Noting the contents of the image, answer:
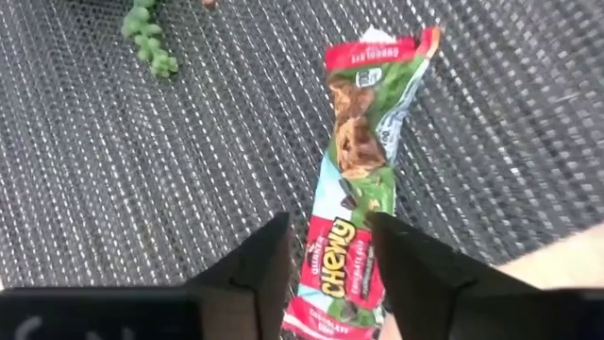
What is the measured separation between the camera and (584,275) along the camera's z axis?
0.393 ft

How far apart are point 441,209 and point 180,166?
128mm

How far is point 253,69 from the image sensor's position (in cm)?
15.6

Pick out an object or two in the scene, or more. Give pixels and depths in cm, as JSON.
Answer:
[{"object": "red-and-green bar", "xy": [351, 179], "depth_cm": 11.8}]

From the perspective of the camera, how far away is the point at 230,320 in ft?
0.147

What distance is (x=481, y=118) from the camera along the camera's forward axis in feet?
0.436

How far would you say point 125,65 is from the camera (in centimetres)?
17.1

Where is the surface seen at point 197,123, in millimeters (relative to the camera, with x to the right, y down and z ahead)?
(-55, -25, 159)

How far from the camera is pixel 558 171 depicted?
4.93 inches

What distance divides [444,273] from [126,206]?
15.8 centimetres

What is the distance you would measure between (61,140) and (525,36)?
243 mm

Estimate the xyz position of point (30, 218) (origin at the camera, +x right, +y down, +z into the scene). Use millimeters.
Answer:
(-156, 27, 173)

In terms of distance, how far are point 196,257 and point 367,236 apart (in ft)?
0.285

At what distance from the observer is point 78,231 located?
165 millimetres

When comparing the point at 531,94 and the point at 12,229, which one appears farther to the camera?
the point at 12,229

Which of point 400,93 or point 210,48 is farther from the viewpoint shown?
point 210,48

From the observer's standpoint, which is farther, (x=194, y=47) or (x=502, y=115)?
(x=194, y=47)

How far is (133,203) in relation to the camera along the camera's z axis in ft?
0.529
